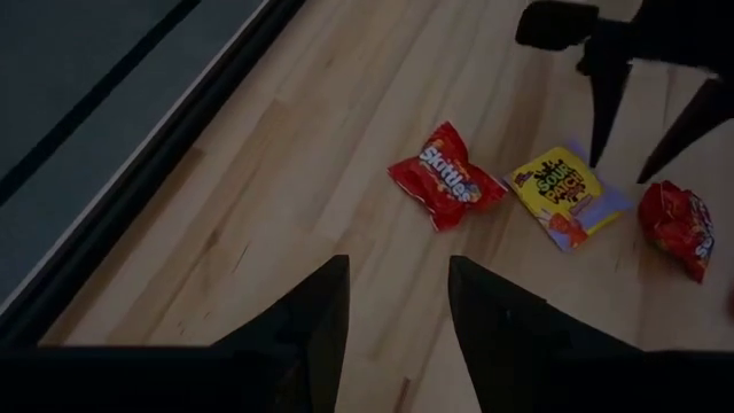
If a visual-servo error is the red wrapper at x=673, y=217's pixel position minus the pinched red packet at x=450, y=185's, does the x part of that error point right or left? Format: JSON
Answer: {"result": "right"}
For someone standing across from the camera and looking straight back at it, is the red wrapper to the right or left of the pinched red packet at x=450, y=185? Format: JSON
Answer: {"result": "left"}
